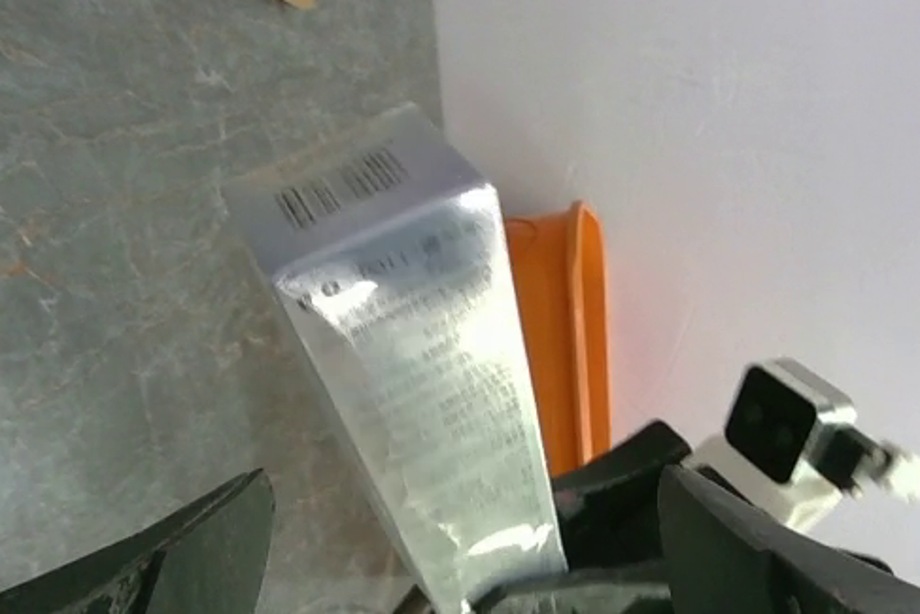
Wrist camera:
**Question:** How wide do my fingers need to spread to hold the silver carton at (374, 231)?
**Answer:** around 1.6 inches

**Question:** From the camera, how far is the silver carton at (374, 231)?
**Answer:** around 5.0 inches

